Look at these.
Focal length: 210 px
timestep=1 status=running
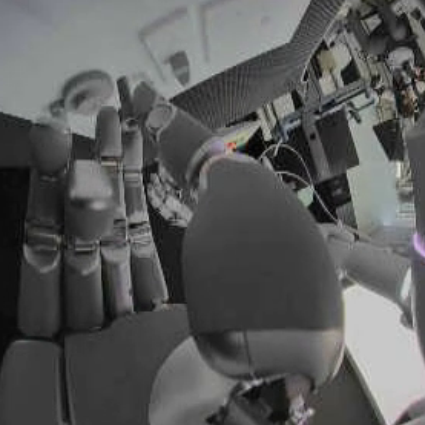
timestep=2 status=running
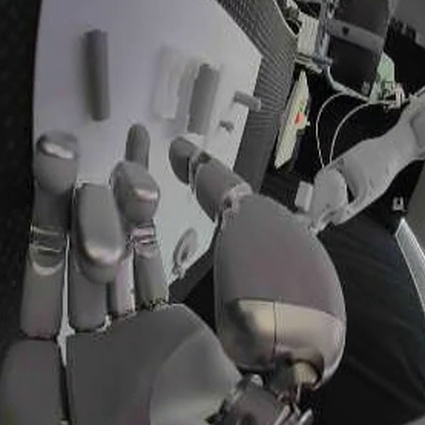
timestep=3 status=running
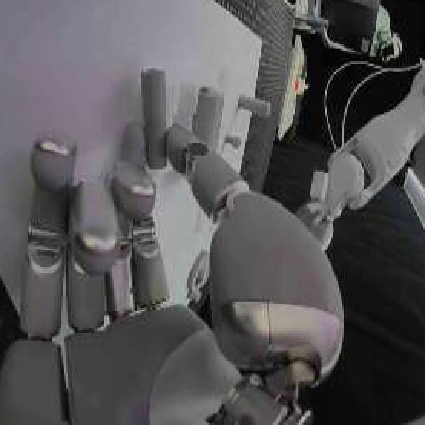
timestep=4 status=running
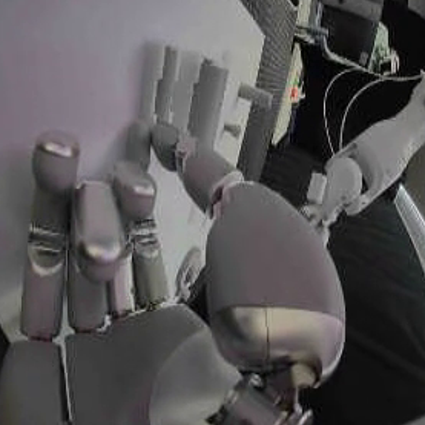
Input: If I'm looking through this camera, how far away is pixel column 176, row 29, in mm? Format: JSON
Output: {"estimate_mm": 118}
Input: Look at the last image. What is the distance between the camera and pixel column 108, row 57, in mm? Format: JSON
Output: {"estimate_mm": 82}
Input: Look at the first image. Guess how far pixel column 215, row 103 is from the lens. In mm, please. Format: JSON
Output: {"estimate_mm": 466}
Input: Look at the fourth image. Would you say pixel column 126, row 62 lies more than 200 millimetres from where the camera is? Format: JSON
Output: {"estimate": false}
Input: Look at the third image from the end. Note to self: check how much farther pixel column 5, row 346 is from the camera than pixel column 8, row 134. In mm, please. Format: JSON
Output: {"estimate_mm": 37}
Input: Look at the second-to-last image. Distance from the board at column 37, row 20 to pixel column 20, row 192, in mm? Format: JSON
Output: {"estimate_mm": 63}
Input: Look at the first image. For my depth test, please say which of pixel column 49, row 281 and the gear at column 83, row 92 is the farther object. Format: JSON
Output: {"estimate": "gear at column 83, row 92"}
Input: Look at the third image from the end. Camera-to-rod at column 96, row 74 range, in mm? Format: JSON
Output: {"estimate_mm": 104}
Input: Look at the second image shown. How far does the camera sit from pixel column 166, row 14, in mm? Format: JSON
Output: {"estimate_mm": 143}
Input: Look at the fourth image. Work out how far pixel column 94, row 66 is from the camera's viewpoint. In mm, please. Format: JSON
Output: {"estimate_mm": 77}
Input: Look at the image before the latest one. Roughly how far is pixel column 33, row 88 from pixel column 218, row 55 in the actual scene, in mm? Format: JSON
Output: {"estimate_mm": 179}
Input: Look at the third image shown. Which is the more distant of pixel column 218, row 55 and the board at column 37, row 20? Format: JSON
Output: {"estimate": "pixel column 218, row 55"}
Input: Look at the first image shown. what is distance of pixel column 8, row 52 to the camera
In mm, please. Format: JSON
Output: {"estimate_mm": 84}
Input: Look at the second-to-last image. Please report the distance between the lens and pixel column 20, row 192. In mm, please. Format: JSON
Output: {"estimate_mm": 66}
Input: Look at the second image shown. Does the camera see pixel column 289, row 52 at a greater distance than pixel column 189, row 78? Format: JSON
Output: {"estimate": true}
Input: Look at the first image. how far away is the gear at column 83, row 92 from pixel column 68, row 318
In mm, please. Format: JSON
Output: {"estimate_mm": 195}
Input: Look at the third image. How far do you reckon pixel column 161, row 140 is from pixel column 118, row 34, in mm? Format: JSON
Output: {"estimate_mm": 60}
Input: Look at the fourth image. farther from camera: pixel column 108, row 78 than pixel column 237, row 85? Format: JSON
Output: {"estimate": false}
